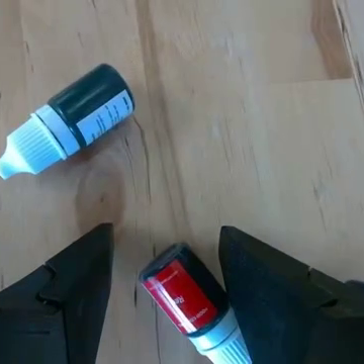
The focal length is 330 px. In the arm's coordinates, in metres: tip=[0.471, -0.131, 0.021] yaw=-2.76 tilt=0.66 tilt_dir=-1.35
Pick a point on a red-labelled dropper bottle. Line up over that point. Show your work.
Red-labelled dropper bottle: pixel (183, 296)
Where the gripper would land: (173, 241)
Error right in the image ≈ 0.001 m
Error up in the image ≈ -0.017 m
Image right, in the arm's axes = (cos(yaw), sin(yaw)) = (cos(-2.76), sin(-2.76)) = (-0.928, -0.372)
Image up, in the arm's axes = (-sin(yaw), cos(yaw)) = (0.372, -0.928)
Move = error right × image right + error up × image up = 0.001 × (-0.928, -0.372) + (-0.017) × (0.372, -0.928) = (-0.007, 0.015) m
Goal = tip + move = (0.471, -0.131) + (-0.007, 0.015) = (0.464, -0.116) m
Length of the move = √((-0.007)² + 0.015²) = 0.017 m
Lined up before the move (within 0.02 m)? 0.017 < 0.02, so yes
